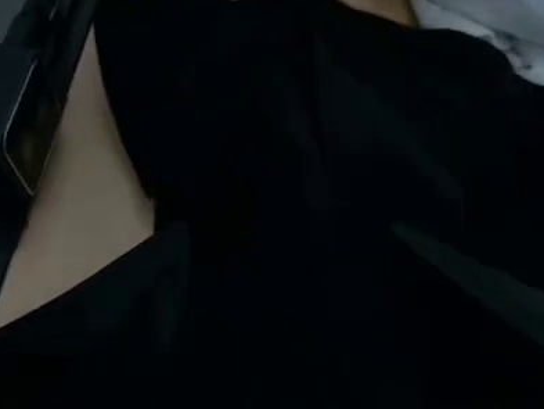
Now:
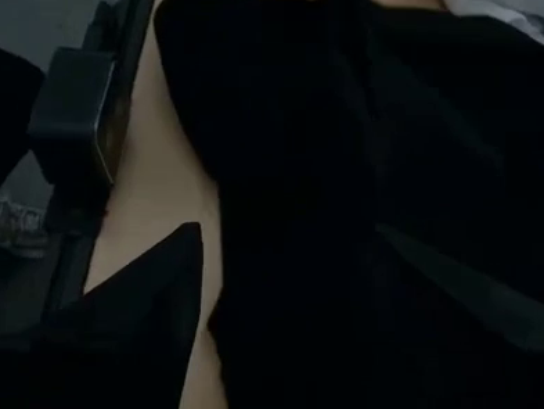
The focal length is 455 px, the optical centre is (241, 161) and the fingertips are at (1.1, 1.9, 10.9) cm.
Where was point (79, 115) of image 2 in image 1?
out of view
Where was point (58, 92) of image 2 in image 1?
out of view
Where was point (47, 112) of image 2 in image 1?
out of view
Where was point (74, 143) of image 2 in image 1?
out of view
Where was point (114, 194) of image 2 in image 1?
[35, 206]
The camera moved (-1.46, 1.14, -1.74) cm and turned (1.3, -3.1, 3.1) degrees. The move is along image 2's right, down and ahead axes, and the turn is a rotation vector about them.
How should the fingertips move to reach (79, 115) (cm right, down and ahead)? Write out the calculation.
In image 1: out of view, so can't triangulate
Estimated depth ≈ 16.7 cm
Right of the camera = (x - centre x) * depth / focal length = (79 - 241) * 16.7 / 455 = -5.9 cm
Down from the camera = (y - centre y) * depth / focal length = (115 - 161) * 16.7 / 455 = -1.7 cm
From the fingertips = (right, down, depth) - fingertips = (-5.9, -1.7, 16.7) - (1.1, 1.9, 10.9) = (-7.0, -3.6, 5.8) cm
If I closed now, would that point be between the fingertips? no
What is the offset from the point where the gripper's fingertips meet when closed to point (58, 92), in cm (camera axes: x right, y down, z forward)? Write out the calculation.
In image 1: out of view, so can't triangulate
Estimated depth ≈ 17.0 cm
Right of the camera = (x - centre x) * depth / focal length = (58 - 241) * 17.0 / 455 = -6.8 cm
Down from the camera = (y - centre y) * depth / focal length = (92 - 161) * 17.0 / 455 = -2.6 cm
From the fingertips = (right, down, depth) - fingertips = (-6.8, -2.6, 17.0) - (1.1, 1.9, 10.9) = (-7.9, -4.5, 6.1) cm
If I closed now, would that point be between the fingertips? no
